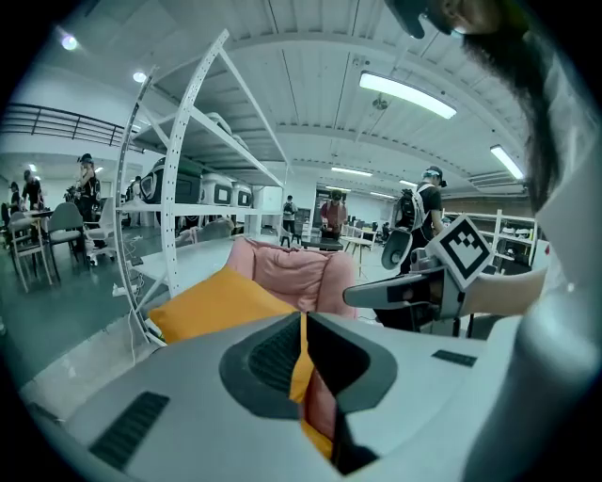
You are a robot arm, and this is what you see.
- When you look at this photo, can you tell me which of the two, point x=372, y=135 or point x=238, y=283, is positioned farther away from the camera that took it?
- Point x=372, y=135
- Please tell me the depth of point x=310, y=121 as seen from the camera. Roughly is fine.
- 2.3 m
- How far into the scene is point x=299, y=149, counting from the camera? Roughly is fine.
- 3.5 m
- Point x=281, y=217 is how far from the camera? Roughly is fine.
- 2.3 m
- I need the actual distance from point x=310, y=121 to point x=200, y=137, not the on-screen one. Roughly is fine.
- 2.5 m
- From this vantage point, how far off is point x=237, y=249? Roughly is fine.
- 0.7 m
- Point x=200, y=137 — depth? Roughly is fine.
- 0.6 m
